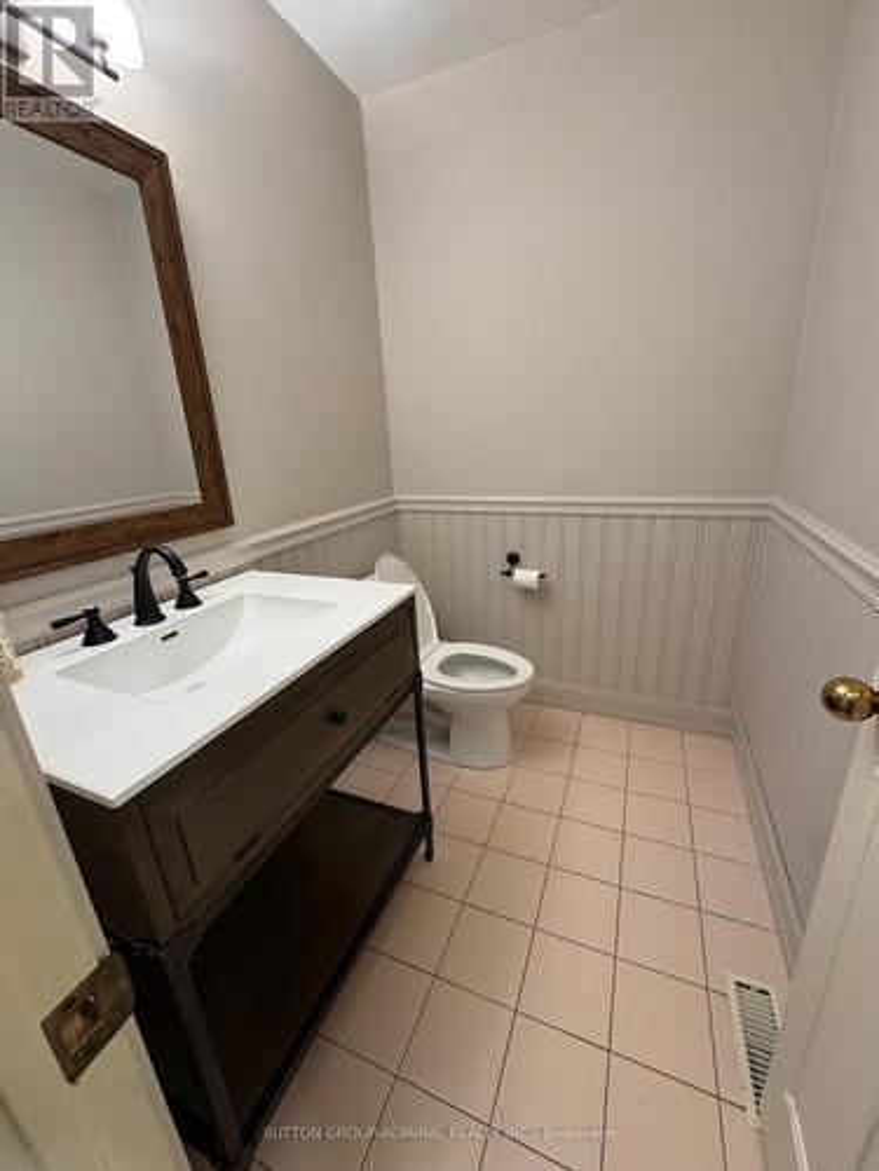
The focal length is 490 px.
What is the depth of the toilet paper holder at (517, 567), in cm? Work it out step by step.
Edges: (504, 557), (540, 585)
Real span: about 19.3 cm
Span in pixels = sqrt((540 - 504)^2 + (585 - 557)^2) = 46 px
Depth = focal length * real span / span in pixels = 490 * 19.3 / 46 = 205.6 cm
